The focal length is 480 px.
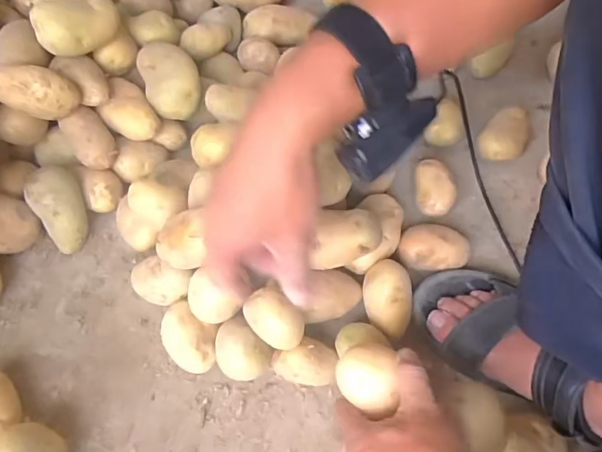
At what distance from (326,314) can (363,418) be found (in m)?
0.125

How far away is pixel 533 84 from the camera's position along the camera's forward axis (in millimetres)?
671

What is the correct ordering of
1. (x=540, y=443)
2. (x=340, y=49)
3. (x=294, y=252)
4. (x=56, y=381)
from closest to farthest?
(x=340, y=49) < (x=294, y=252) < (x=540, y=443) < (x=56, y=381)

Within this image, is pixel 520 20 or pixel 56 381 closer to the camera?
pixel 520 20

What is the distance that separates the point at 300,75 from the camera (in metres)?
0.268

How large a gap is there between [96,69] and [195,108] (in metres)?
0.114

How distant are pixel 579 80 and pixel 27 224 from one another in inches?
20.48

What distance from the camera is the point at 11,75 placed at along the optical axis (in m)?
0.476

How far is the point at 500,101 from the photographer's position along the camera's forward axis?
2.245 feet

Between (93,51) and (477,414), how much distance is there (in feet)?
1.734

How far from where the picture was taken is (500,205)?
1.966ft

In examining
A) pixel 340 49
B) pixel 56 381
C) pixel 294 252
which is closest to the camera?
pixel 340 49

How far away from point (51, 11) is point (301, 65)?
0.372 m

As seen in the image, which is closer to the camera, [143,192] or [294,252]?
[294,252]

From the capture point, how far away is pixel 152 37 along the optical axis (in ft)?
1.948

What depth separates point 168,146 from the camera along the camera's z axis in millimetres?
583

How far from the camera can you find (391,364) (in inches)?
14.61

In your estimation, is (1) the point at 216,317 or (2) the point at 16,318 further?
(2) the point at 16,318

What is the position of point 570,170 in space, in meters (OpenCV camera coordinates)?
(0.129, -0.026, 0.230)

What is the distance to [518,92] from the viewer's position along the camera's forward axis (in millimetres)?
677

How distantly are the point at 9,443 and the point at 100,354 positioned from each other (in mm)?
112

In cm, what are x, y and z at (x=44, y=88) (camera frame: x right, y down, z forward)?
(-26.1, -13.9, 48.9)

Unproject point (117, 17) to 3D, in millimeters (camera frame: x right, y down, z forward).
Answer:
(-205, -232, 536)
